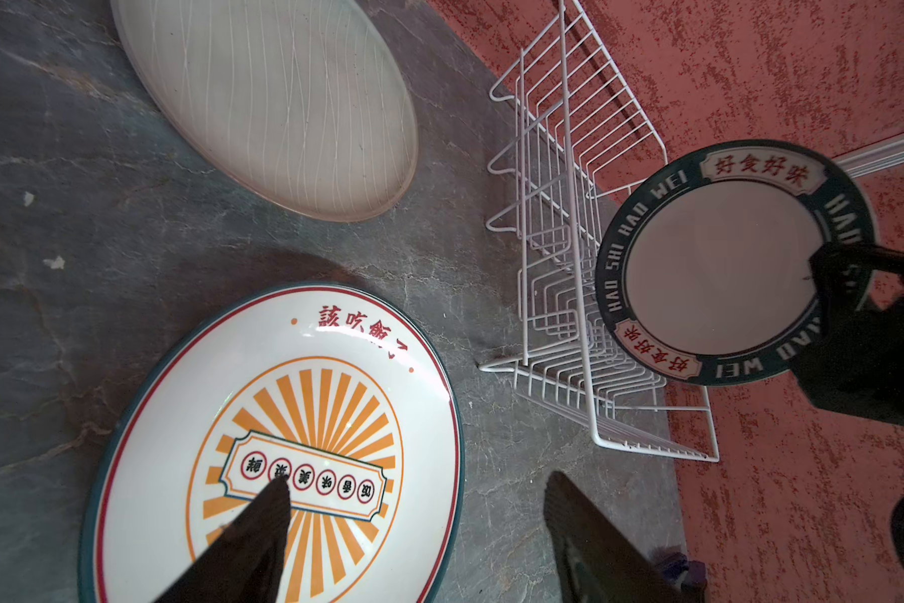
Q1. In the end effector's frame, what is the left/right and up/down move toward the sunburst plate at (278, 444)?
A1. Shift 7.7 centimeters left and 6.4 centimeters down.

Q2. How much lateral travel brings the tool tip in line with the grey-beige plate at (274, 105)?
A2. Estimate: 9.8 centimeters left.

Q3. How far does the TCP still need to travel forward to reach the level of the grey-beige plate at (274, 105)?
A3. Estimated 20.1 centimeters.

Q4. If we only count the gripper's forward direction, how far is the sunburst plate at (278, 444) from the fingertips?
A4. 7.1 centimeters or so.

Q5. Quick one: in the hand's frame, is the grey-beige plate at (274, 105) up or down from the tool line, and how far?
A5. It's 9.4 centimeters up in the gripper's frame.

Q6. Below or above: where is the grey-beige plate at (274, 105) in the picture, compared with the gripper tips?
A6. The grey-beige plate at (274, 105) appears above the gripper tips in the picture.

